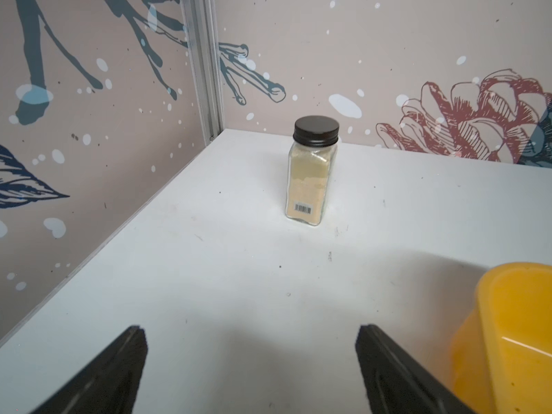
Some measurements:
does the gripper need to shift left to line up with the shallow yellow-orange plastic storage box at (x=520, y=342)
no
